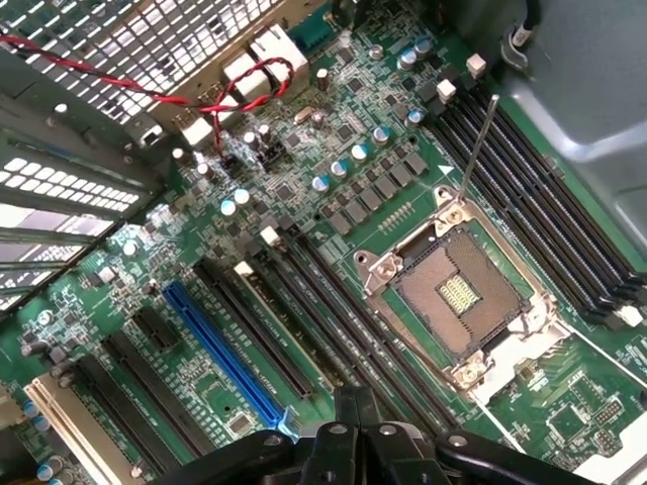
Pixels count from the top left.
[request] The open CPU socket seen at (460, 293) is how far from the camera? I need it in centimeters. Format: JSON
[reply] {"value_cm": 21.4}
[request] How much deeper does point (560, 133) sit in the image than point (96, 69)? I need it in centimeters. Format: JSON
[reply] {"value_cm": 7.2}
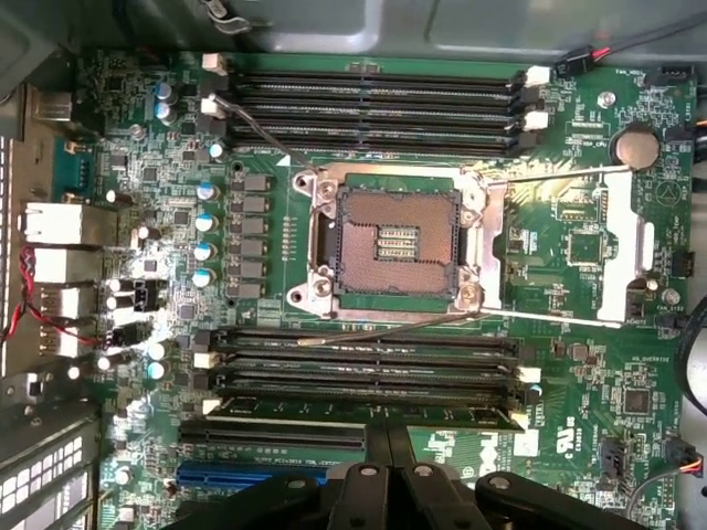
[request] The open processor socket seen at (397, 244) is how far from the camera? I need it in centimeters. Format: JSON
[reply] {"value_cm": 21.2}
